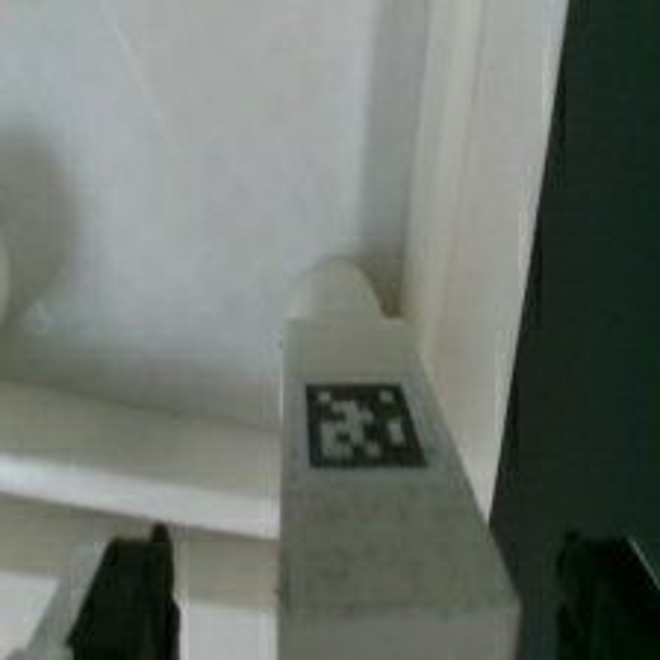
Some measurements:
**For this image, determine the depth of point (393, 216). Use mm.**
142

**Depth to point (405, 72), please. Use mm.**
135

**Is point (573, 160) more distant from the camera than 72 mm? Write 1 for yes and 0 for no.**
1

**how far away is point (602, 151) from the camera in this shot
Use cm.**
15

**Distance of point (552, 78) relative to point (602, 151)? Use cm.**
5

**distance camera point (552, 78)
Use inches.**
4

